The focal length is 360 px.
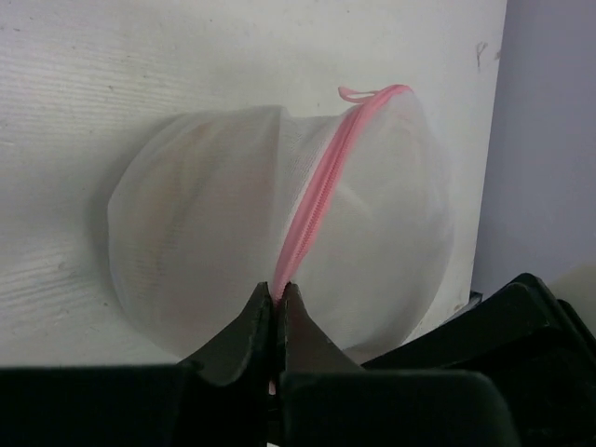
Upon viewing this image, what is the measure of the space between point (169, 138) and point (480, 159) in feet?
1.843

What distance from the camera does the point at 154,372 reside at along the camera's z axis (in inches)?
1.31

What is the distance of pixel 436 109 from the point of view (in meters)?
0.480

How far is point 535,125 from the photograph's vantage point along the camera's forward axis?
0.624 m

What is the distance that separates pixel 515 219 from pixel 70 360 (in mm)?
708

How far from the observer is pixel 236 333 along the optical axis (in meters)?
0.092

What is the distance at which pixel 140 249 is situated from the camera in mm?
218

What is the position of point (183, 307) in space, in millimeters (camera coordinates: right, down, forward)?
(-73, 49, 220)

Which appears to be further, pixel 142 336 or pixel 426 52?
pixel 426 52

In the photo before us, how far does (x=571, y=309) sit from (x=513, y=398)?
0.044 m

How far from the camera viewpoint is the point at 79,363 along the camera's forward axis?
21.5cm

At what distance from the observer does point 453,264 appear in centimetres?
62.1

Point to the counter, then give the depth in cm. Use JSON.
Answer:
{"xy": [112, 74], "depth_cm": 20.1}

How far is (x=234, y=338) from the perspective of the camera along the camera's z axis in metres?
0.088

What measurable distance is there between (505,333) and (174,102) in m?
0.218

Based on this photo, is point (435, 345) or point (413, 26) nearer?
point (435, 345)

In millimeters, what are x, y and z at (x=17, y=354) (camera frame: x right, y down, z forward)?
(-153, 68, 192)

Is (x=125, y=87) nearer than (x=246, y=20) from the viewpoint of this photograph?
Yes
